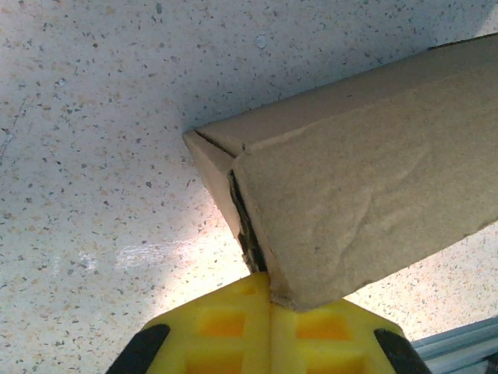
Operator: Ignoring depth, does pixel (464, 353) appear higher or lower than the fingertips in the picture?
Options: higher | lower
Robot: lower
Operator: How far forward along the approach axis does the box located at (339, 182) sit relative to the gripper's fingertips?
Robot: 8 mm
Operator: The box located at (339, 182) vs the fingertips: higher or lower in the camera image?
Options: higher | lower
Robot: higher
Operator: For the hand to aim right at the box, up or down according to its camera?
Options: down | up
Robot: up
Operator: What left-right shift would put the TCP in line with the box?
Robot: Right 18 mm
